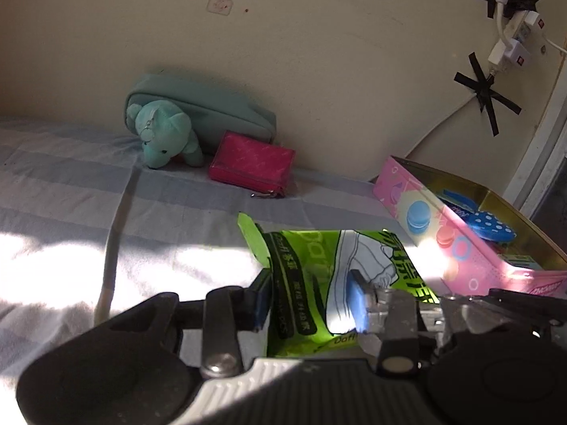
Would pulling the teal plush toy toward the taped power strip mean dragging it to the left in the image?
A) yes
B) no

B

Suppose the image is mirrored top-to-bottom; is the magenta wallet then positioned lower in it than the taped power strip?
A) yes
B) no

B

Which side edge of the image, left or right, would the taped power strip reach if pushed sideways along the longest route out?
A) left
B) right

A

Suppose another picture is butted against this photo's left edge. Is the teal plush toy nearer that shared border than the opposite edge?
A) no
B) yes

B

